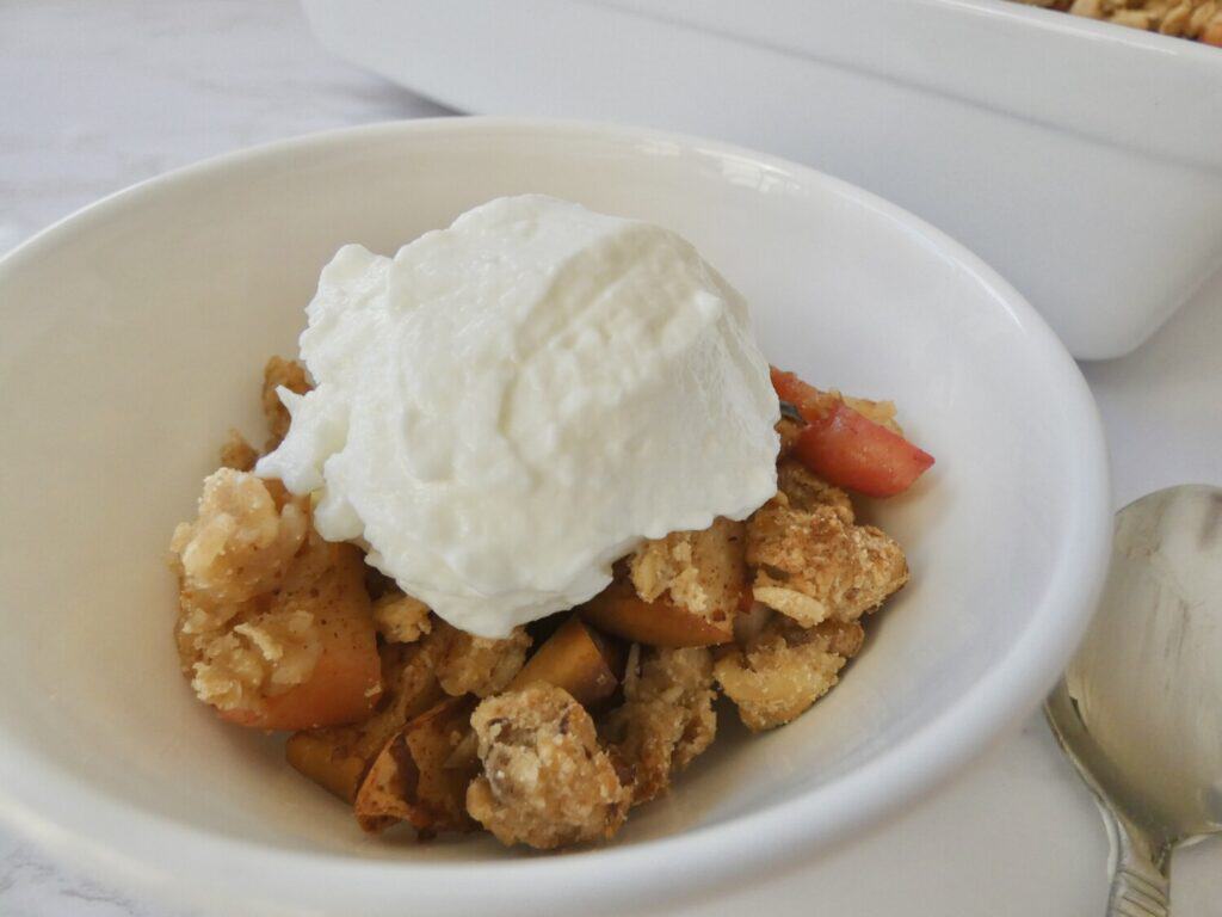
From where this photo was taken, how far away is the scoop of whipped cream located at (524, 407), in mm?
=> 167
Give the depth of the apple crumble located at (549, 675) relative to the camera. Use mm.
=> 172
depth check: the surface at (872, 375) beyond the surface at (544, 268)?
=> Yes.
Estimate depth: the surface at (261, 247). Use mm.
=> 209
